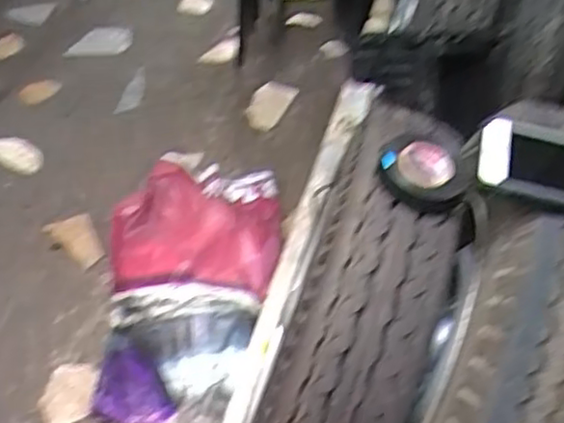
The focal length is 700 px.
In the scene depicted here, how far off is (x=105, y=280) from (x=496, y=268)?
1299 millimetres

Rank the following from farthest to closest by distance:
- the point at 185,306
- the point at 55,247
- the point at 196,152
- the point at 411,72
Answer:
1. the point at 196,152
2. the point at 55,247
3. the point at 185,306
4. the point at 411,72

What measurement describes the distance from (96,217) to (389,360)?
4.522 feet

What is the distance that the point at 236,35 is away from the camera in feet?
7.435

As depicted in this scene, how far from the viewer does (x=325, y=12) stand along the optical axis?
251.5 cm

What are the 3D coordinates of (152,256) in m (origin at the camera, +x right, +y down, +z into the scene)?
(-0.271, 0.095, 1.483)

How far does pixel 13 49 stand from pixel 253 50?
815 mm

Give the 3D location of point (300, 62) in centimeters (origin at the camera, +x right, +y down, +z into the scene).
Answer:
(5.8, -47.5, 221.8)

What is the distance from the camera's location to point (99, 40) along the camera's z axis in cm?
236.3

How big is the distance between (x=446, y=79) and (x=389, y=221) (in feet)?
1.400

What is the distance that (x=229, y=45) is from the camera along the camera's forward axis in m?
2.288

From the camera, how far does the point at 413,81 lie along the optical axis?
3.136 feet

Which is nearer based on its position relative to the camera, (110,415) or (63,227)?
(110,415)

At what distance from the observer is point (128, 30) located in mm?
2225

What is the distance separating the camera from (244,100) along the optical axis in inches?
83.67

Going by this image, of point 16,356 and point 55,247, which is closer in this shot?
point 16,356

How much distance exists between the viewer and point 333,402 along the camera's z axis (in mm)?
520

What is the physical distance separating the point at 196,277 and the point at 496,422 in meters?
1.066

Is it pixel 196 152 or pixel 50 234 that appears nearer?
pixel 50 234

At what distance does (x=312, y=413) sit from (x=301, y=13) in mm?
2053

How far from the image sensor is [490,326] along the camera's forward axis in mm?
467

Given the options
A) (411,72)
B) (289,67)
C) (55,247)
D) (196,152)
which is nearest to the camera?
(411,72)

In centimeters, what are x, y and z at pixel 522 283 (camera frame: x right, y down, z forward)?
(15.7, 4.7, 45.4)
